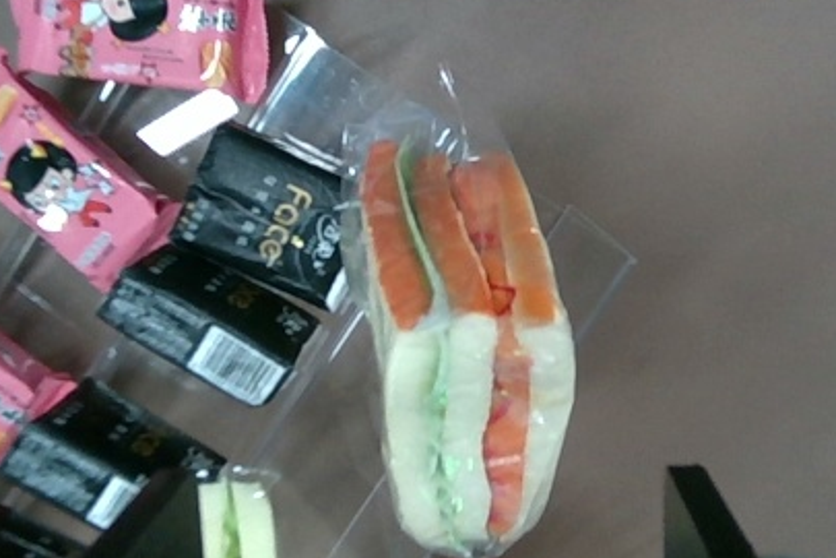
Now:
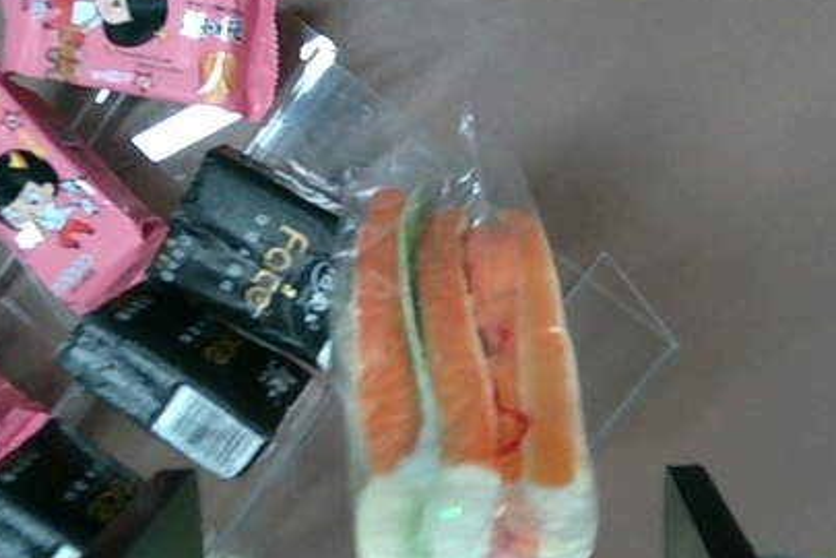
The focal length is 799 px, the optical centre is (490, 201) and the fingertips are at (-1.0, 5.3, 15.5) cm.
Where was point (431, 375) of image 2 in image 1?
[435, 264]
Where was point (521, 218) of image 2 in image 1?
[496, 155]
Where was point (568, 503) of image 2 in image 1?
[552, 341]
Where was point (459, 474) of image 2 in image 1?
[465, 329]
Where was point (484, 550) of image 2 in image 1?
[486, 401]
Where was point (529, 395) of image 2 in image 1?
[514, 274]
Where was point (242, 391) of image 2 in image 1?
[263, 330]
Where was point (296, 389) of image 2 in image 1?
[308, 330]
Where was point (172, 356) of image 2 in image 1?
[200, 302]
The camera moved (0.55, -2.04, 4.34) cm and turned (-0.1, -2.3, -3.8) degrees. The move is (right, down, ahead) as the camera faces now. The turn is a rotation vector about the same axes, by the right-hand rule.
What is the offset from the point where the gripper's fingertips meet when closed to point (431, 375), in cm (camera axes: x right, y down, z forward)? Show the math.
Match in image 1: (435, 264)
Lens distortion: small
Corrected for the turn = (435, 264) rotated by (0.1, 2.3, 3.8) degrees = (463, 260)
Disparity in y = 260 - 375 = -115 px
Pixels from centre = 260 - 201 = 59 px
Depth = (focal length · move down - pixels from centre · move ahead) / disparity = (799 · (-2.04) - 59 · 4.34) / (-115) = (-1629.96 - 256.06) / (-115) = -1886.02 / (-115) = 16.4 cm
Right of the camera = (x - centre x) · depth / focal length = (431 - 490) · 16.4 / 799 = -1.2 cm
Down from the camera = (y - centre y) · depth / focal length = (375 - 201) · 16.4 / 799 = 3.6 cm
From the fingertips = (right, down, depth) - fingertips = (-1.2, 3.6, 16.4) - (-1.0, 5.3, 15.5) = (-0.2, -1.7, 0.9) cm
If I closed now, would that point be between the fingertips? maybe
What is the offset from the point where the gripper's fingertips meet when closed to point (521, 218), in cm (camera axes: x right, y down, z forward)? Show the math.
Match in image 1: (496, 155)
Lens distortion: small
Corrected for the turn = (496, 155) rotated by (0.1, 2.3, 3.8) degrees = (531, 155)
Disparity in y = 155 - 218 = -63 px
Pixels from centre = 155 - 201 = -46 px
Depth = (focal length · move down - pixels from centre · move ahead) / disparity = (799 · (-2.04) - (-46) · 4.34) / (-63) = (-1629.96 - (-199.64)) / (-63) = -1430.32 / (-63) = 22.7 cm
Right of the camera = (x - centre x) · depth / focal length = (521 - 490) · 22.7 / 799 = 0.9 cm
Down from the camera = (y - centre y) · depth / focal length = (218 - 201) · 22.7 / 799 = 0.5 cm
From the fingertips = (right, down, depth) - fingertips = (0.9, 0.5, 22.7) - (-1.0, 5.3, 15.5) = (1.9, -4.8, 7.2) cm
If I closed now, would that point be between the fingertips? no
